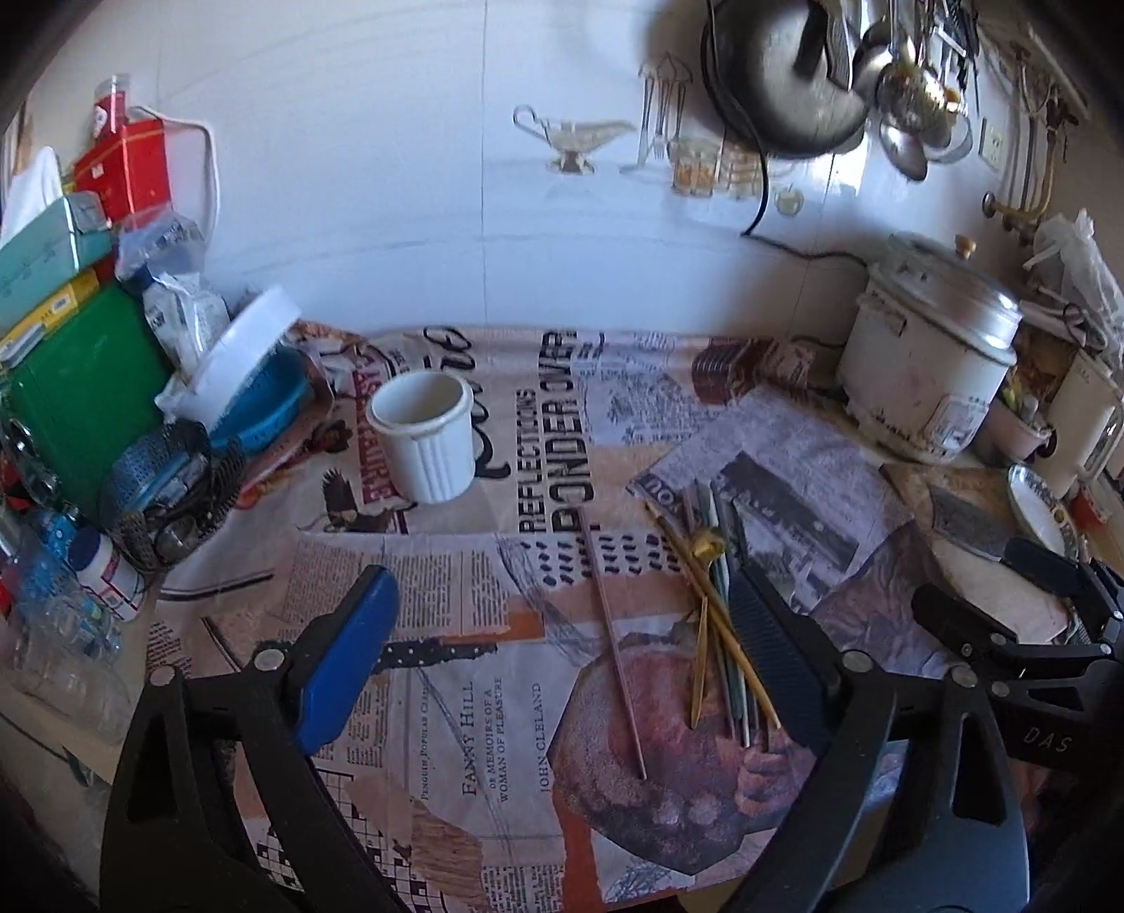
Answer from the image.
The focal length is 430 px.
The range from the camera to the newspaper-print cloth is 22.0 cm.
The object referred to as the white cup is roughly 11.9 cm long.
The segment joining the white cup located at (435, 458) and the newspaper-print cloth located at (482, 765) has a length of 23.8 cm.
